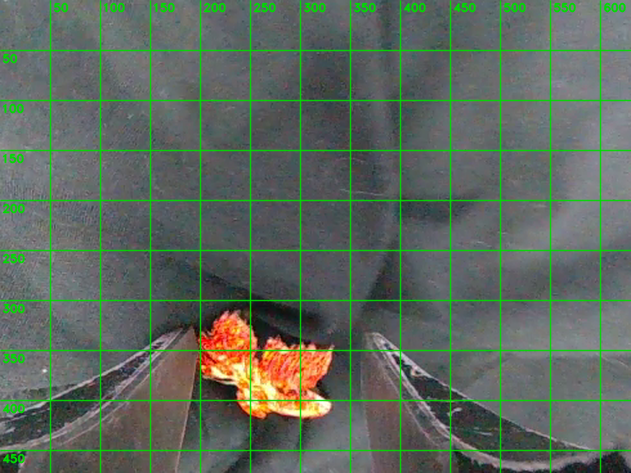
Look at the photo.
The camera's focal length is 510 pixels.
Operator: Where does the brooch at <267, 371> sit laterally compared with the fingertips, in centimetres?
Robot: 0.3 cm left, approximately.
